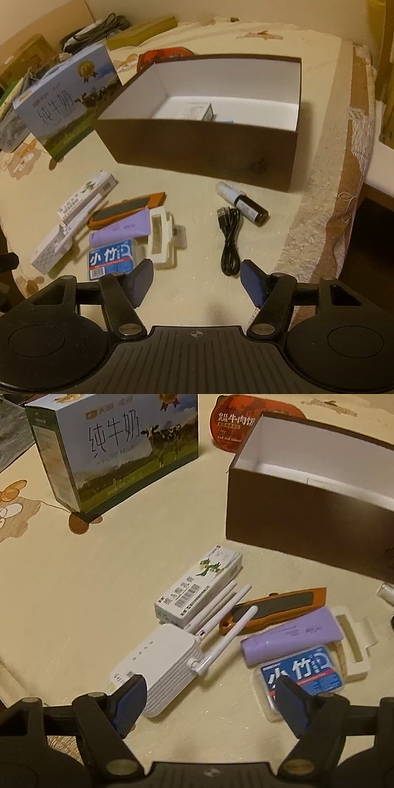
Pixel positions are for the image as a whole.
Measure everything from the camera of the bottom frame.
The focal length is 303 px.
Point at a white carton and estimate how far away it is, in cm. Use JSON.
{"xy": [200, 589], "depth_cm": 33.3}
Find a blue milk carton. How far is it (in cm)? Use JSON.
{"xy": [123, 451], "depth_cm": 41.4}
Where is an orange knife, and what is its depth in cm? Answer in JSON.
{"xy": [277, 609], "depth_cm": 34.0}
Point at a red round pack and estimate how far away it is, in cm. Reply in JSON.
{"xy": [232, 423], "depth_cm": 53.6}
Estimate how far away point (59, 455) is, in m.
0.354
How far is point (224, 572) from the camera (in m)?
0.352
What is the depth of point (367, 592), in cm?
37.6
